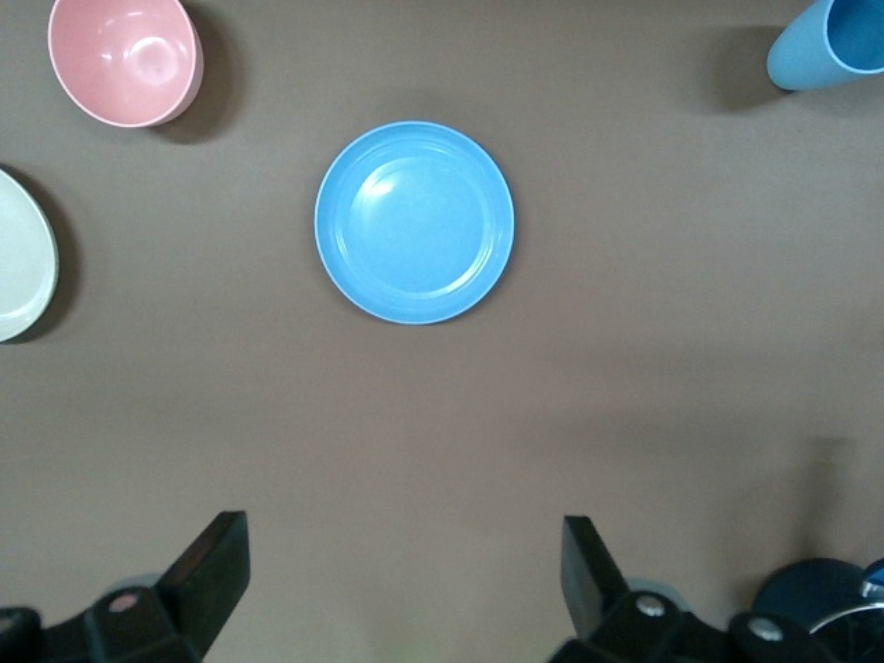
After going 73 cm forward, am I still short of the blue plate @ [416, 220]? Write 1 for yes and 0 for no. Answer: 0
What's the vertical misalignment between the gripper heading and the blue plate, seen in the wrist cam? [cm] Answer: up: 13.0 cm
